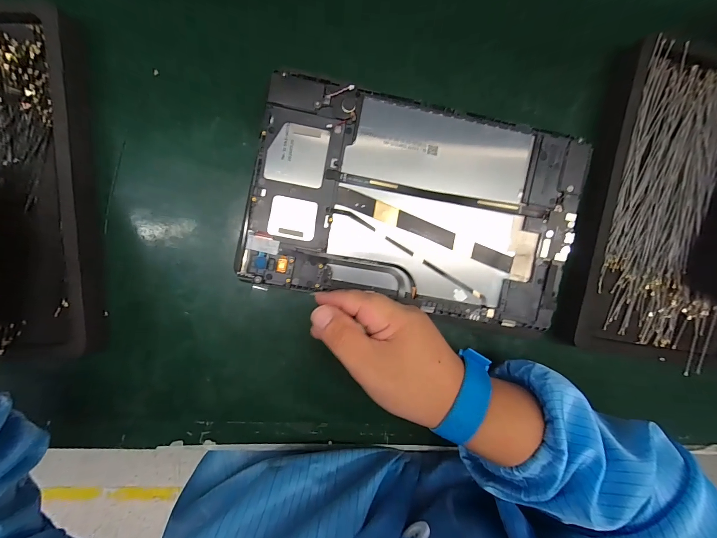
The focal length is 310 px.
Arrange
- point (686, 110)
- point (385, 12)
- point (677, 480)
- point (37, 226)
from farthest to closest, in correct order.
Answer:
point (385, 12) → point (686, 110) → point (37, 226) → point (677, 480)

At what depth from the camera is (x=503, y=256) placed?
0.772ft

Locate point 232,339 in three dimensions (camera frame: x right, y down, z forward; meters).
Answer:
(-0.104, 0.058, 0.252)

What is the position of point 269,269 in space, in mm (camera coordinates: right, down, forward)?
(-65, 0, 223)

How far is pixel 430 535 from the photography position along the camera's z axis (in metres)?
0.176

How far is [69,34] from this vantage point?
0.206 meters

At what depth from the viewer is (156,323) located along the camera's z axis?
0.247 m

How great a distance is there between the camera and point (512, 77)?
0.400m

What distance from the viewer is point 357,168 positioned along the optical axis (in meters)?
0.220

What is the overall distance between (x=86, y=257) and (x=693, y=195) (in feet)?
1.541

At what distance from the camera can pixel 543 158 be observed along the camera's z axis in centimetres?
22.8

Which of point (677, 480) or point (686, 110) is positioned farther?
point (686, 110)

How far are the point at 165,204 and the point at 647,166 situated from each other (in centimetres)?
38.8

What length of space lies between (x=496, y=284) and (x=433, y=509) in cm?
16.1

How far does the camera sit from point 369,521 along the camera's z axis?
19.0cm

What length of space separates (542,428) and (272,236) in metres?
0.213

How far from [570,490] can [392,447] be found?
0.438ft

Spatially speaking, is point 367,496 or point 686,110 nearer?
point 367,496

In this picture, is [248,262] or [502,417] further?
[248,262]

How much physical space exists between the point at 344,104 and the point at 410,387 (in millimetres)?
192

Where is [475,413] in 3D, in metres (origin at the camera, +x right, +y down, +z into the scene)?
(0.069, 0.085, 0.181)

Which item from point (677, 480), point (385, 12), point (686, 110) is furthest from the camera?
point (385, 12)

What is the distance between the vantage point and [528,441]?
183 millimetres
